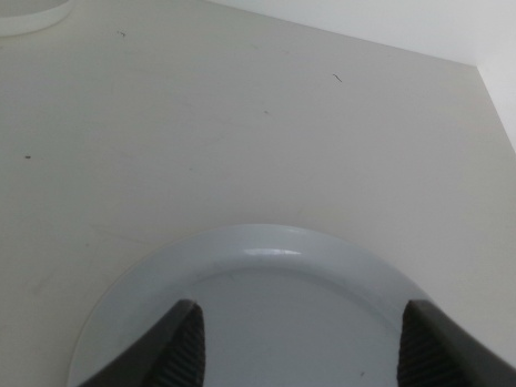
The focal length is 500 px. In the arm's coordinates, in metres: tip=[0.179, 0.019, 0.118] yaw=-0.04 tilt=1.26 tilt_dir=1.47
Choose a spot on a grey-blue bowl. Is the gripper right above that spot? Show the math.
Grey-blue bowl: at (256, 311)
Where the gripper would land: below the image
Offset right in the image ≈ 0.001 m
Offset up in the image ≈ 0.097 m
Image right, in the arm's axes = (cos(yaw), sin(yaw)) = (cos(-0.04), sin(-0.04)) = (0.999, -0.040)
Image up, in the arm's axes = (-sin(yaw), cos(yaw)) = (0.040, 0.999)
Move = offset right · image right + offset up · image up = 0.001 · (0.999, -0.040) + 0.097 · (0.040, 0.999) = (0.005, 0.097) m
Goal = tip + move = (0.179, 0.019) + (0.005, 0.097) = (0.184, 0.116) m
Length of the move = √(0.005² + 0.097²) = 0.097 m
Lined up (within 0.02 m)? 0.097 ≥ 0.02, so no
